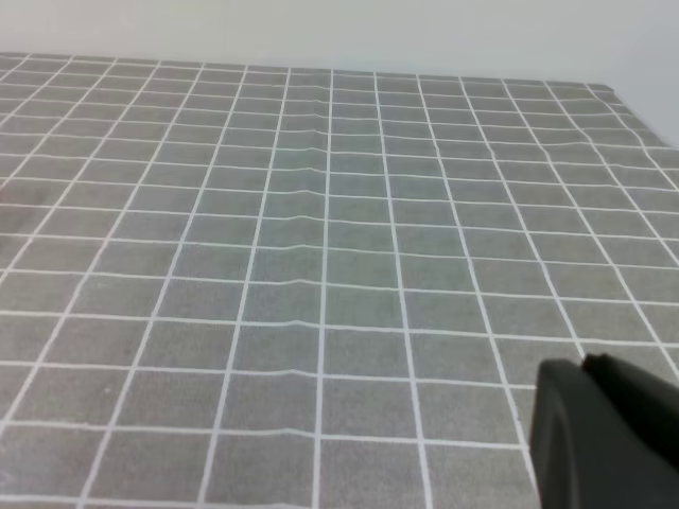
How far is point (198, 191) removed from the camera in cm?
49.5

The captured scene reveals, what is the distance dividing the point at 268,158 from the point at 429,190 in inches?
5.47

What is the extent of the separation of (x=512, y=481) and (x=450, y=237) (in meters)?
0.207

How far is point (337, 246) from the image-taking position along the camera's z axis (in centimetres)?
43.9

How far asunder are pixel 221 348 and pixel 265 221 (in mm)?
139

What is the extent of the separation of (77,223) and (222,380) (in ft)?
0.623

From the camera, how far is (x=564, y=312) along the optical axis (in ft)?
1.281

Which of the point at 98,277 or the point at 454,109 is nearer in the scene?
the point at 98,277

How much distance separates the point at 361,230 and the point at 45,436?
24.7cm

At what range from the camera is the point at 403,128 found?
24.24 inches

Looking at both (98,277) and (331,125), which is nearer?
(98,277)

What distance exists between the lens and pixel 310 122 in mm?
618

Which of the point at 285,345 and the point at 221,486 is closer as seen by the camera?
the point at 221,486

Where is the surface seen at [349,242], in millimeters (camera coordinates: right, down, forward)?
(15, -21, 445)

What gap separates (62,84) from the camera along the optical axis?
2.187 feet

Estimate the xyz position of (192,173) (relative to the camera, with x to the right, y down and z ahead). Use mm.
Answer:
(-109, -80, 518)

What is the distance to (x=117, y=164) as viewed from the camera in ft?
1.720

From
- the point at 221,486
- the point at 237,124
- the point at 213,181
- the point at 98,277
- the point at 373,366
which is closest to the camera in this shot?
the point at 221,486

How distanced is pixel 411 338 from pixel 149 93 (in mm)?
430

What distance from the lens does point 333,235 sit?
0.451 m

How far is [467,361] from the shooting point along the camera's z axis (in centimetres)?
35.0

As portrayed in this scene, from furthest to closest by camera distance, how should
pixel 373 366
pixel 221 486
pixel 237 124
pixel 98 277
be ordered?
pixel 237 124 → pixel 98 277 → pixel 373 366 → pixel 221 486

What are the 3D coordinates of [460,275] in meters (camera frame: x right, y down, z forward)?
(0.086, 0.001, 0.418)
